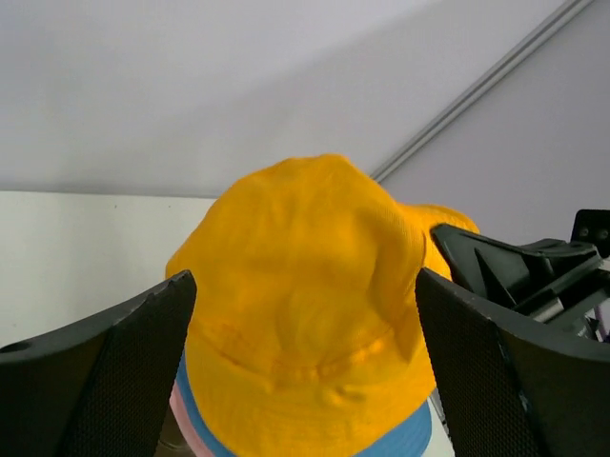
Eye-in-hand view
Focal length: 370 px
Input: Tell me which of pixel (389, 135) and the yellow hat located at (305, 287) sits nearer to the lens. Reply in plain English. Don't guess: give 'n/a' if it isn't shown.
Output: The yellow hat located at (305, 287), I think.
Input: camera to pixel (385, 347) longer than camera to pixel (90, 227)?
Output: nope
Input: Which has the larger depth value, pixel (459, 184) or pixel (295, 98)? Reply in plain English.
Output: I think pixel (459, 184).
